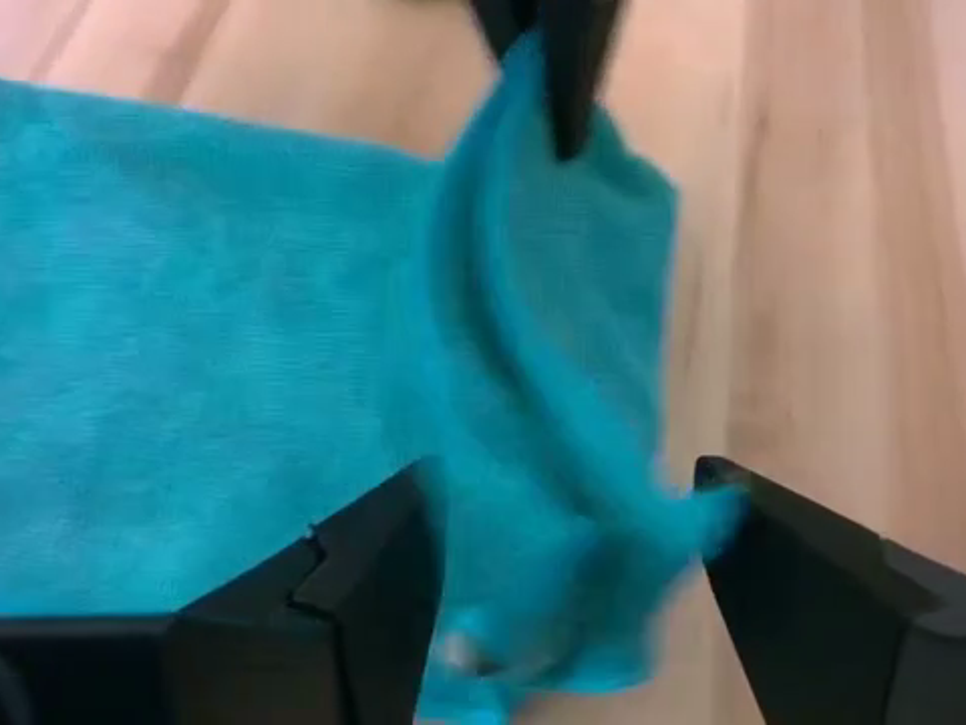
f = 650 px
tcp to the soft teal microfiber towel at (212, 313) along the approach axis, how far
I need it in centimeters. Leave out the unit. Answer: 6.8
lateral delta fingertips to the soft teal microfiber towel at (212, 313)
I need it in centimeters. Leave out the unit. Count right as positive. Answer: -8.9
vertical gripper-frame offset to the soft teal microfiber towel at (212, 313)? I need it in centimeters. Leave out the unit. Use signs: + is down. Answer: -1.1
